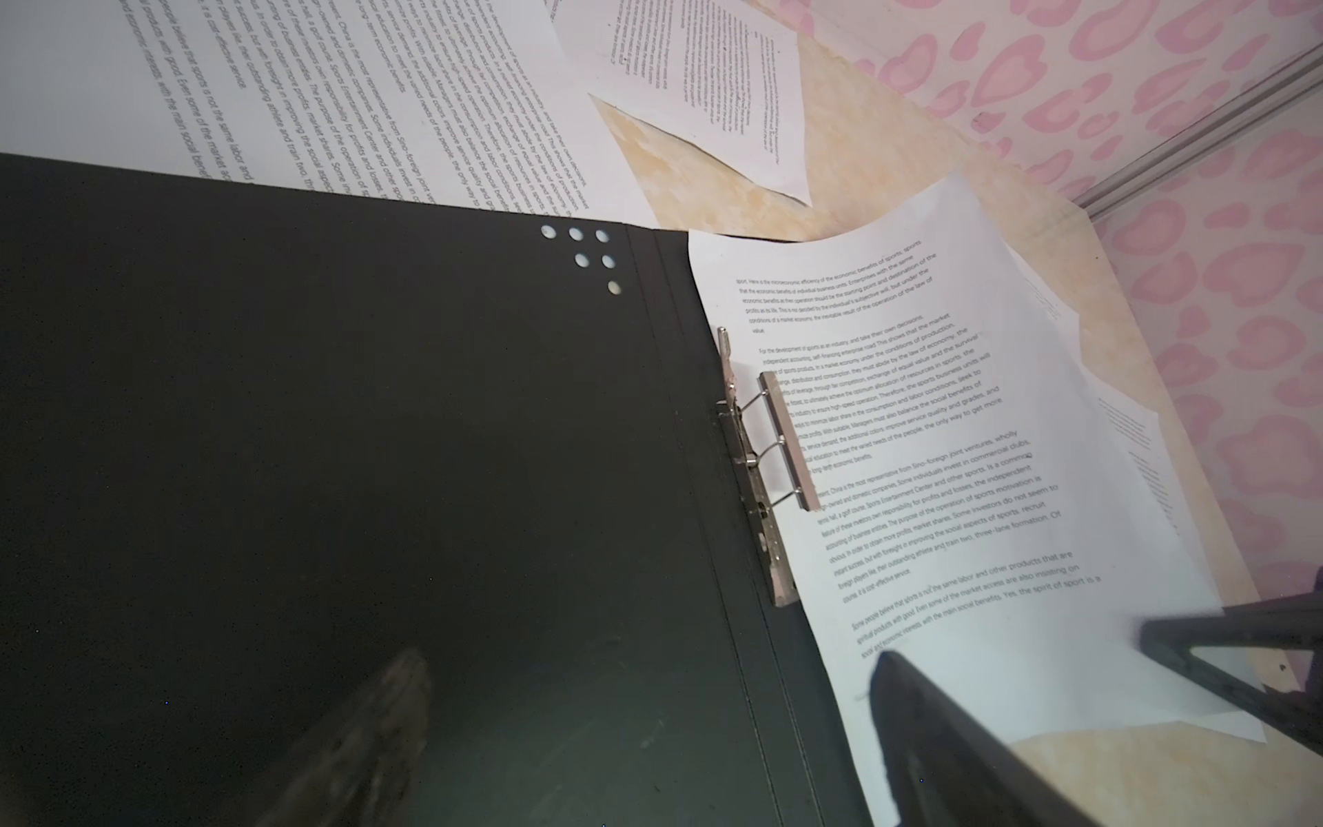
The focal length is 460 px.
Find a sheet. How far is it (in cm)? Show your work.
Pixel: (985, 553)
Endpoints: (782, 531), (1106, 425)
Size in pixels = √((1106 - 782)² + (531 - 425)²) = 341 px
Actual size ≈ 18.8 cm
Distance from the camera = focal length · actual size / size in pixels = 460 · 18.8 / 341 = 25.4 cm
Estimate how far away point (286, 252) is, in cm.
17.8
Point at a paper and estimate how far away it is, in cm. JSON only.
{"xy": [424, 101], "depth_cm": 23.0}
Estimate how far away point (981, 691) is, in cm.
23.9
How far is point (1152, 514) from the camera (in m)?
0.238
